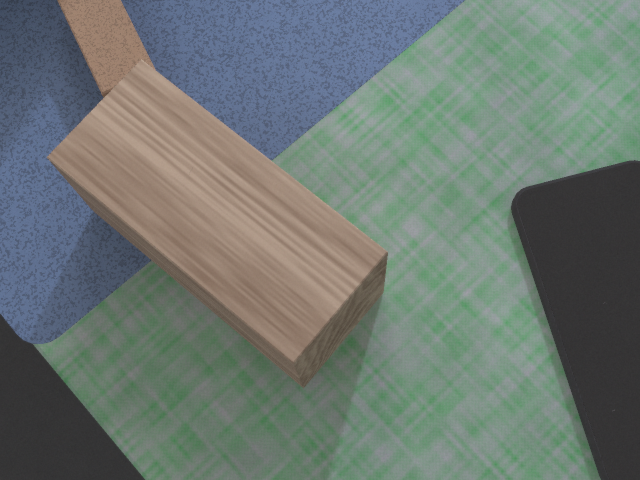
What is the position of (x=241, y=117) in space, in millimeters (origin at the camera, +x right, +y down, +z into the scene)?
(-41, -63, 480)

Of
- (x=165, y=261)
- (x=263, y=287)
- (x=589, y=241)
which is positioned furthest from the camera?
(x=589, y=241)

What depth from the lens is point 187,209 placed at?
388mm

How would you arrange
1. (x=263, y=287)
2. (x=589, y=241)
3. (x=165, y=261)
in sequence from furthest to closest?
1. (x=589, y=241)
2. (x=165, y=261)
3. (x=263, y=287)

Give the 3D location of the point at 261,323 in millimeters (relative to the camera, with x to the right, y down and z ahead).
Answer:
(-24, 34, 373)

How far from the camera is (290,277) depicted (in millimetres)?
378

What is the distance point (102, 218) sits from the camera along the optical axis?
463 mm

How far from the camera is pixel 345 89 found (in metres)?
0.48

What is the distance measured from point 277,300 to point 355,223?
0.322 feet

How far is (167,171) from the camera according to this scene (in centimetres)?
39.4

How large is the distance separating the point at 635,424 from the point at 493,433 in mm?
64

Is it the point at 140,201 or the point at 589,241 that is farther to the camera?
the point at 589,241

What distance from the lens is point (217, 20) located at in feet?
1.63

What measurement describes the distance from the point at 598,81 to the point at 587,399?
165 millimetres

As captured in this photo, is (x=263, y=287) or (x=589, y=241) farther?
(x=589, y=241)

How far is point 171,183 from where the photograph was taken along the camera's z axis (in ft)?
1.29

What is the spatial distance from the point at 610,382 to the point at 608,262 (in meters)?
0.06

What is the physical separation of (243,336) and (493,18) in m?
0.21

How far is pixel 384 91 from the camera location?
481 mm

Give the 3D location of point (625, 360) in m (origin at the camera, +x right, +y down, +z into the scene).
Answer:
(0.141, 0.056, 0.428)

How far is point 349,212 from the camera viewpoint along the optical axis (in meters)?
0.46

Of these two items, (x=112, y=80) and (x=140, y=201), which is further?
(x=112, y=80)

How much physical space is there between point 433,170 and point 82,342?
19.3 cm
